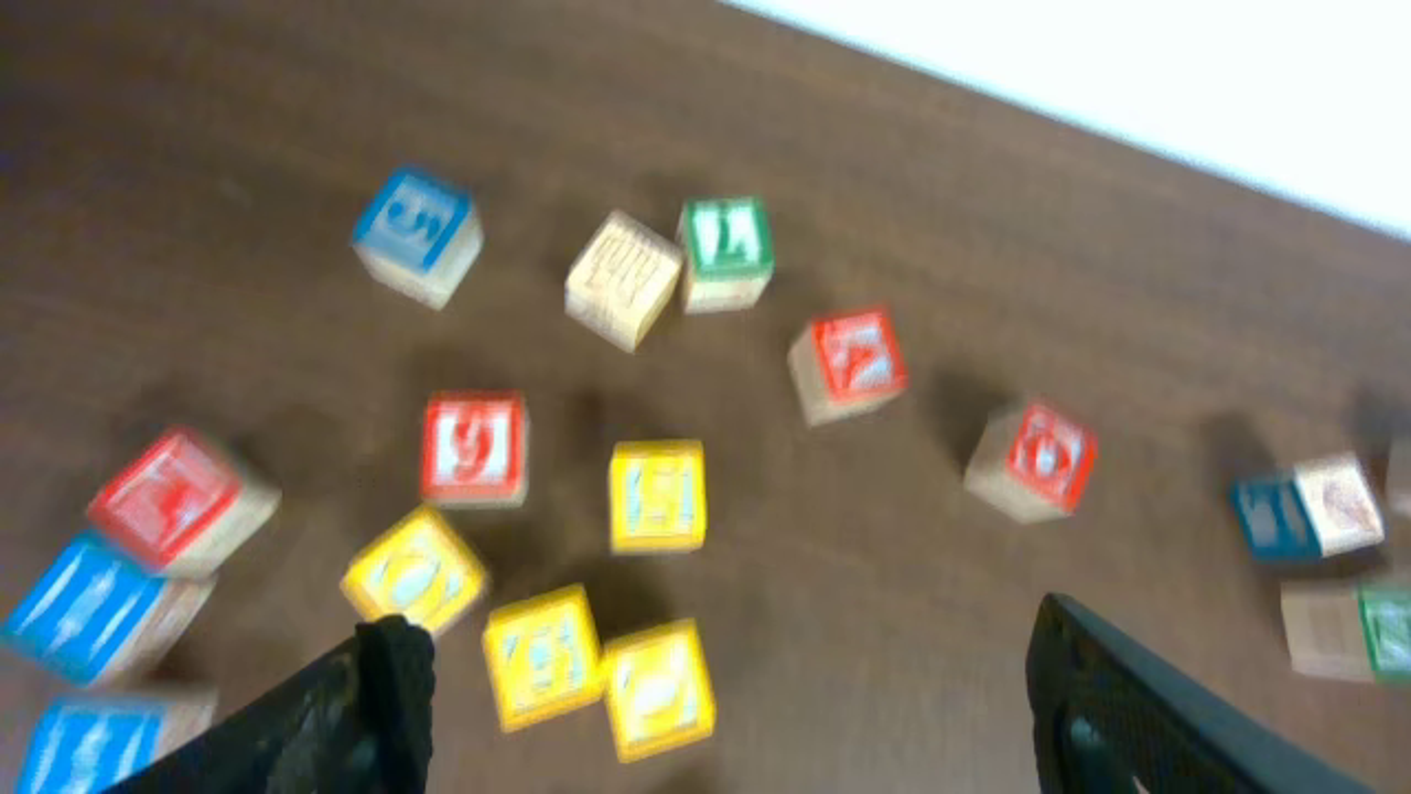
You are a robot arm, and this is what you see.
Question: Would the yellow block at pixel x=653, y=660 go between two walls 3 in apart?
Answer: Yes.

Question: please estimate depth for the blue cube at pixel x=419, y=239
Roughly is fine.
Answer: 0.25 m.

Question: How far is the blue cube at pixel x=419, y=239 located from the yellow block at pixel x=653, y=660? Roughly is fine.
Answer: Close to 0.16 m.

